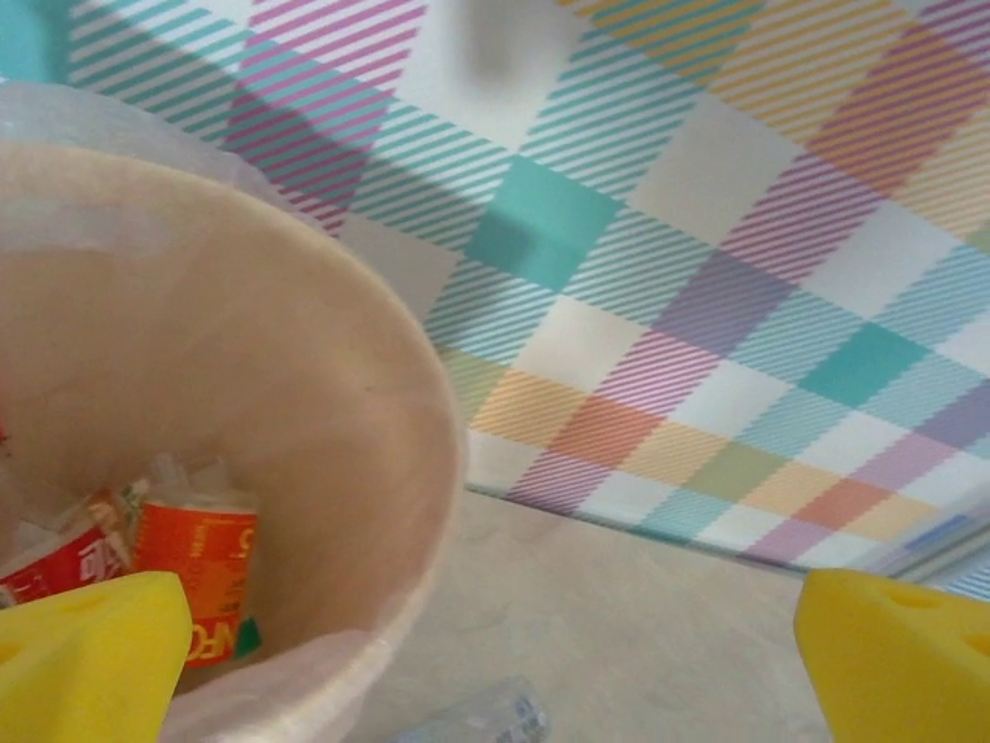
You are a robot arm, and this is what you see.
what's the forward distance to the orange-labelled bottle seen at x=194, y=565 from the fingertips along the approach axis
Report lengths in centimetres. Spell it out.
Answer:
Sixteen centimetres.
fingers to the bin seen at x=265, y=373 how far
Report lengths in centimetres. Spell it out.
Answer:
Twenty-nine centimetres.
The orange-labelled bottle seen at x=194, y=565 is on the left or the right of the end effector?
Answer:
Left.
